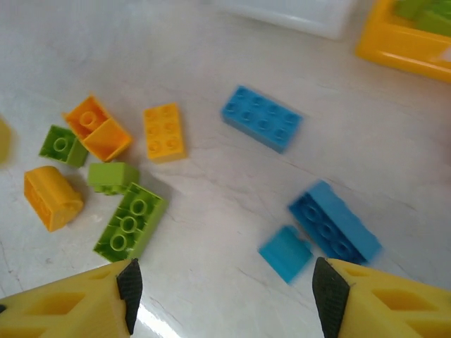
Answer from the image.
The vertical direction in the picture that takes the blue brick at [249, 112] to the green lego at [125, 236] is down.
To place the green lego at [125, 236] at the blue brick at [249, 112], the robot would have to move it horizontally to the right in the image.
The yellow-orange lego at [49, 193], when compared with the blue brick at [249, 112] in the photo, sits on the left.
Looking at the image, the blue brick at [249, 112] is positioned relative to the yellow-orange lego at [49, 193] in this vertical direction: up.
